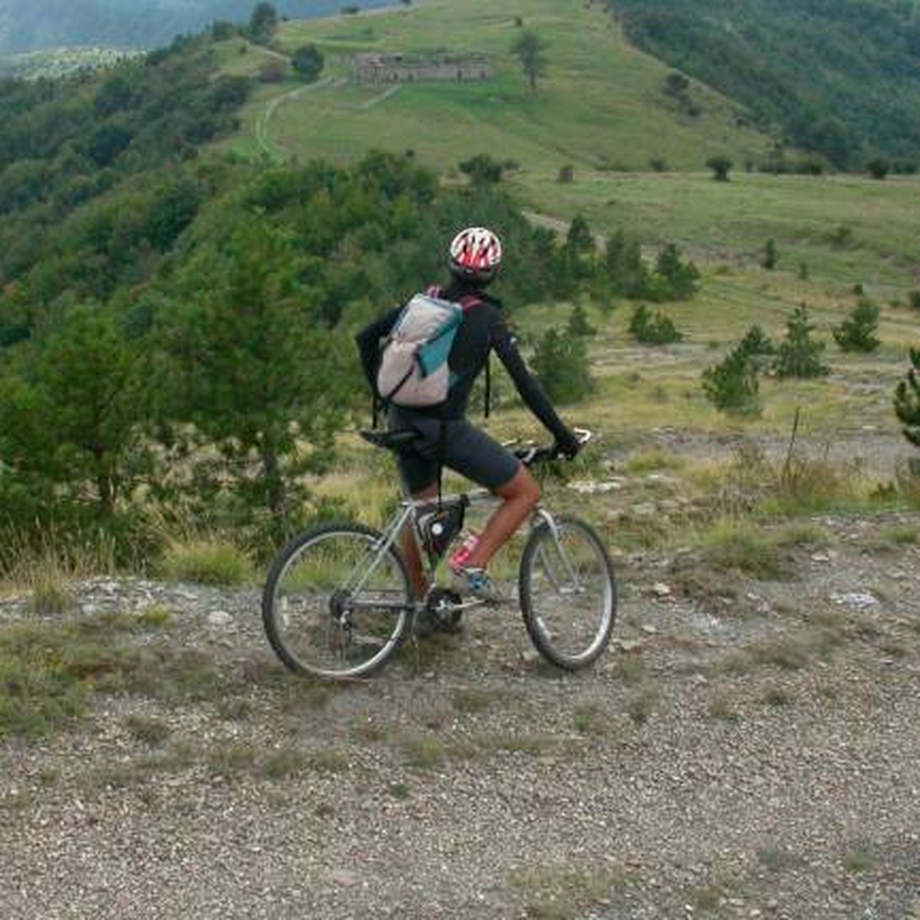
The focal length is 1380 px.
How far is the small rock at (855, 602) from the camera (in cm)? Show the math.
Endpoints: (832, 600), (879, 600)
Physical span ≈ 25.3 cm
Span in the image = 879 − 832 = 47 px
Distance = focal length × physical span / span in the image = 1380 × 25.3 / 47 = 742.9 cm
